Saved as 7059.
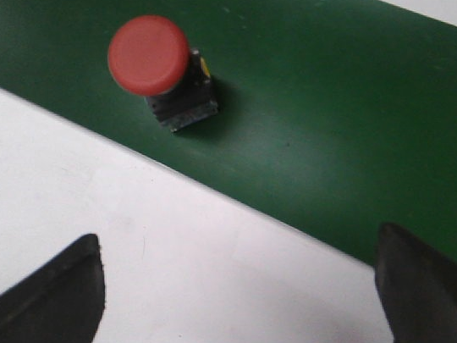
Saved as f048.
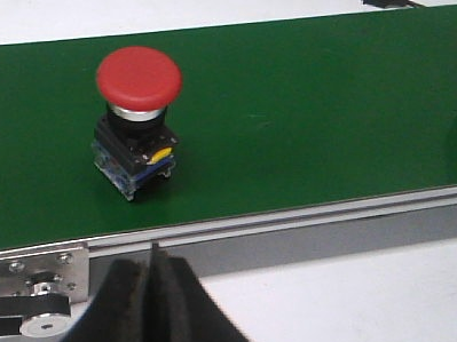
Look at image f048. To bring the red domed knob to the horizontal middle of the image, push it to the right.
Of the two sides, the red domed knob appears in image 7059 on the left.
